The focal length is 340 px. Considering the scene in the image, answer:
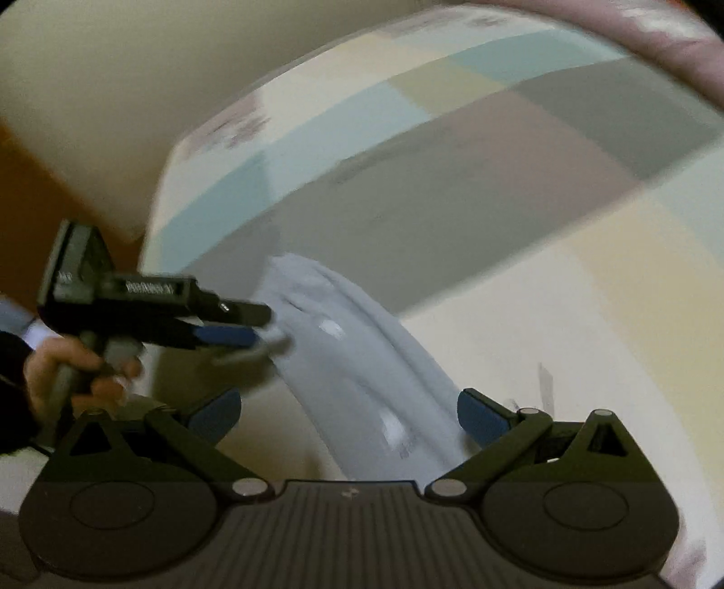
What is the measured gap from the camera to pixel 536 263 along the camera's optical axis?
20.4 centimetres

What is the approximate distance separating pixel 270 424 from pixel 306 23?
1.038 m

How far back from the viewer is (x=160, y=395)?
0.286m

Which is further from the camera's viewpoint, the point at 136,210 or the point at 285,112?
the point at 136,210

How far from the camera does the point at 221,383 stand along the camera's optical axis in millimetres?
262

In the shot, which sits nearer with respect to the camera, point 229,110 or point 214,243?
point 214,243

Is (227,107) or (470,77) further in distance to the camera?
(227,107)

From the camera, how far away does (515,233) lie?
0.220 m

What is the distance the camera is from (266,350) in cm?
26.0

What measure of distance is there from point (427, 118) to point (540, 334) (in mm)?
270

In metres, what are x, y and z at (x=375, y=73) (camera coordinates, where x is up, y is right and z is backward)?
(0.367, 0.025, -0.429)

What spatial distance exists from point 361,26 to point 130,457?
3.060 ft

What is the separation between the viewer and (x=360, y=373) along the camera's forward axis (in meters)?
0.221

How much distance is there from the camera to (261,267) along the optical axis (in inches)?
12.07

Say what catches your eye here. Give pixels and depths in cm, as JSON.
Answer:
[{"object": "garment", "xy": [362, 385], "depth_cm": 21.6}, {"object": "pale wall", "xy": [113, 91], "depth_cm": 69.1}]

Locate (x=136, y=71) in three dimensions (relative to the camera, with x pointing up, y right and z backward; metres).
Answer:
(0.742, -0.695, -0.673)

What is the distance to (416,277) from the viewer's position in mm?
236

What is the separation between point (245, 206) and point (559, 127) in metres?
0.357
